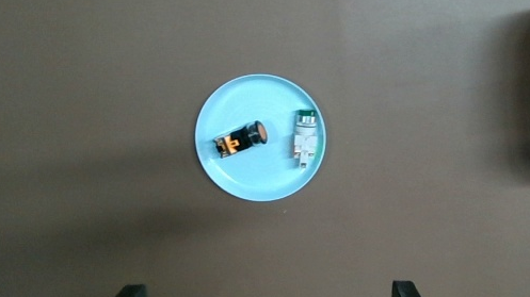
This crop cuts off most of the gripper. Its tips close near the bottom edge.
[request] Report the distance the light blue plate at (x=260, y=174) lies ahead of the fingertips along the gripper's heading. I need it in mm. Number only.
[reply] 445
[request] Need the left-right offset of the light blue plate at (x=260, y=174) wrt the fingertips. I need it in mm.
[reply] left: 47
